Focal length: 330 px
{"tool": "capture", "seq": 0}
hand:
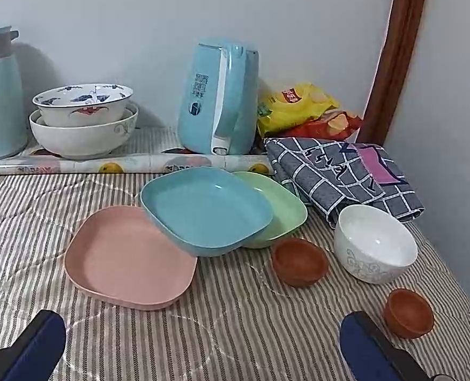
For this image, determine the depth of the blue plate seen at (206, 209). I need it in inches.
16.1

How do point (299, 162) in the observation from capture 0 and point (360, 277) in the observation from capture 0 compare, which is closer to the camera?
point (360, 277) in the observation from capture 0

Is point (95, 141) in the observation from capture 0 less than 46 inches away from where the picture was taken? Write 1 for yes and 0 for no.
1

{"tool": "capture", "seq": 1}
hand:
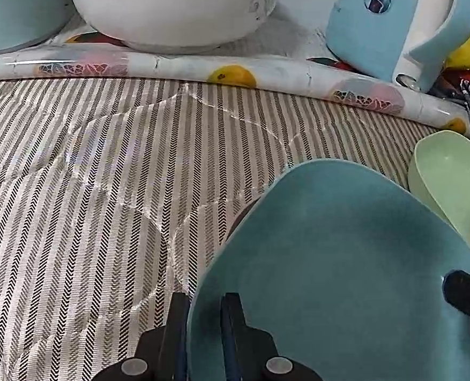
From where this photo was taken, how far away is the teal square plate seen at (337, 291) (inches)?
5.6

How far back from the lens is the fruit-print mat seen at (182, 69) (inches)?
9.6

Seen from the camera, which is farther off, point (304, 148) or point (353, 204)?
point (304, 148)

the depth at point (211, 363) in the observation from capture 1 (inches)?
4.0

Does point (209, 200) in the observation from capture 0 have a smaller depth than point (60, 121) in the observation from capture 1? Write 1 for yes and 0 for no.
0

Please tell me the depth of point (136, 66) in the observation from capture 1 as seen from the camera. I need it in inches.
9.2

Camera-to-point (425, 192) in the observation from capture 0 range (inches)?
26.3

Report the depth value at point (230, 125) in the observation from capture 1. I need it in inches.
9.2

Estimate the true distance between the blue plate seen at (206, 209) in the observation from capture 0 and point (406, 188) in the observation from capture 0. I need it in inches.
15.2

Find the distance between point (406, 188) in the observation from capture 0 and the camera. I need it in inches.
21.9

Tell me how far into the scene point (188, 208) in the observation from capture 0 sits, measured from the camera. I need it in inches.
16.0

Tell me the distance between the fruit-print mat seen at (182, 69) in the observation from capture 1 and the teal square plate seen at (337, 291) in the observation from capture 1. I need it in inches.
7.6

